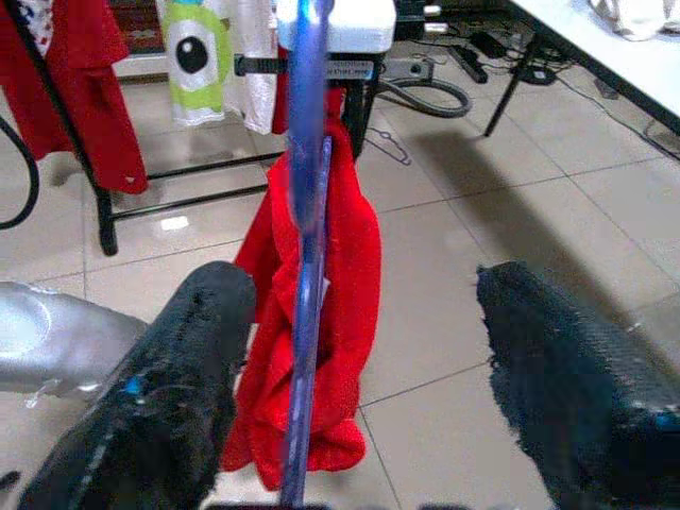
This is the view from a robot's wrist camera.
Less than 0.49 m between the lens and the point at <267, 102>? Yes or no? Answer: no
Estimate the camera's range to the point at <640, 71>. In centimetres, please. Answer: about 61.4 cm
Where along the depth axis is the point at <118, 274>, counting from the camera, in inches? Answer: about 43.3 in
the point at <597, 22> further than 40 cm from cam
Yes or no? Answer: yes
